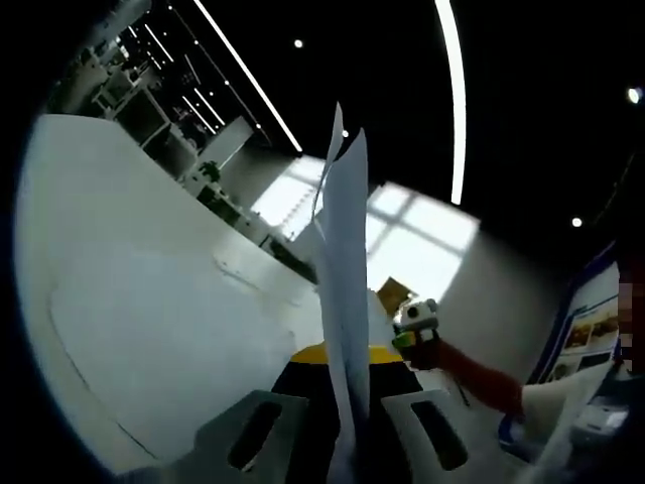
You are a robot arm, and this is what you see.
Q: How far away does the spot at (x=478, y=281) sit from the point where this was shot, in feet? Round it. Leave out the unit.
A: 7
Q: What's the range from the camera to the spot at (x=460, y=233), in feet? Round it. Leave out the unit.
A: 9
Q: Going by depth from the camera, is the spot at (x=230, y=333) the nearer one relative to the spot at (x=375, y=186)? True or false?
A: true
Q: Measure how far the spot at (x=170, y=169) and the spot at (x=281, y=335) are from each other. In feet, please. Round it. Leave out the unit.
A: 7
Q: How far is the spot at (x=281, y=335) from where the picture was taken, in feet? Round it. Leave out the unit.
A: 1
Q: Say which is more distant from the camera: the spot at (x=294, y=249) or the spot at (x=170, y=169).
A: spot at (x=294, y=249)
Q: How far apart are the spot at (x=460, y=233) and the spot at (x=294, y=249) in real space, point to point, in feet? Round it. Leave out the unit.
A: 8
